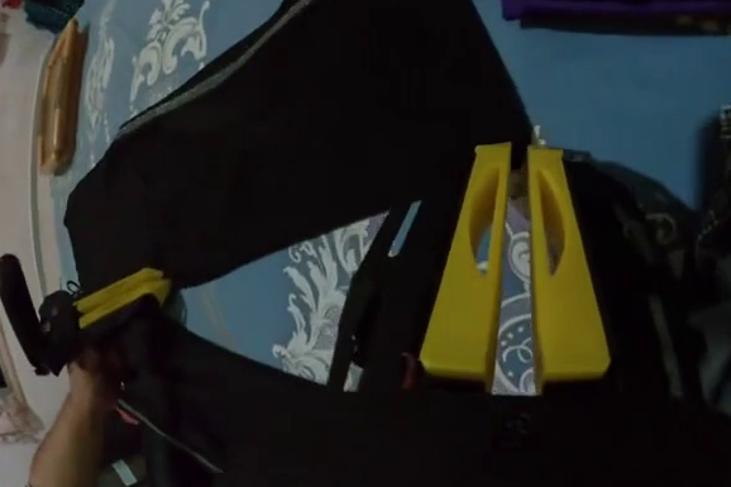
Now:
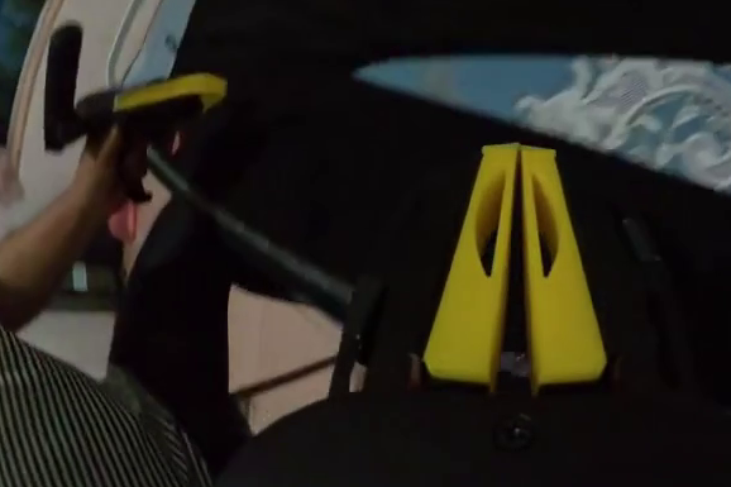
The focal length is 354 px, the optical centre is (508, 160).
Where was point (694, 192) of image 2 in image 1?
hidden
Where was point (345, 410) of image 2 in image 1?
on the gripper
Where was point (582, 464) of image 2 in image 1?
on the gripper
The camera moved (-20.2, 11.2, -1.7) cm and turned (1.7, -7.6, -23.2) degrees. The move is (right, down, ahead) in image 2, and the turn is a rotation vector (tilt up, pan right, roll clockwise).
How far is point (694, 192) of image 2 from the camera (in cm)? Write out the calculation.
Match in image 1: hidden, so can't triangulate
Depth by eye ~ 20.4 cm
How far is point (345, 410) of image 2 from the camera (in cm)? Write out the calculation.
Match in image 1: it moves with the camera, so can't triangulate
Depth by eye ~ 4.6 cm
